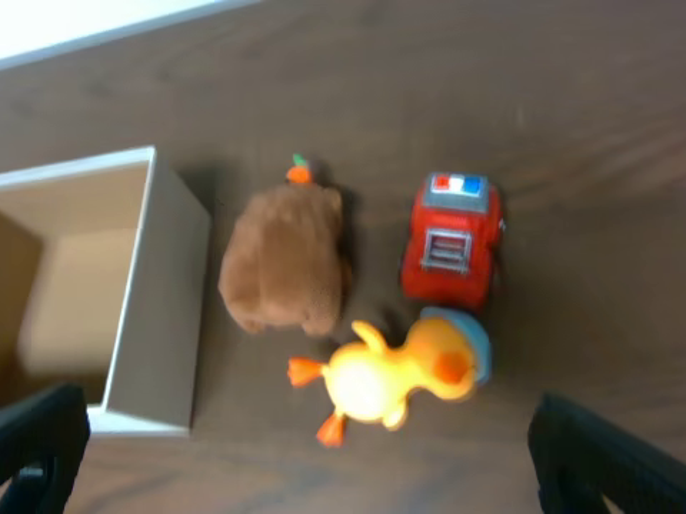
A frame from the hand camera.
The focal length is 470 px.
Input: Laying a cloth over one half of the frame, right or left, which half leaves the red toy car uncovered?
Output: left
Input: If paper is unrolled rightward across the image from beyond both, which of the red toy car or the brown furry toy at (285, 270) vanishes under it second?
Output: the red toy car
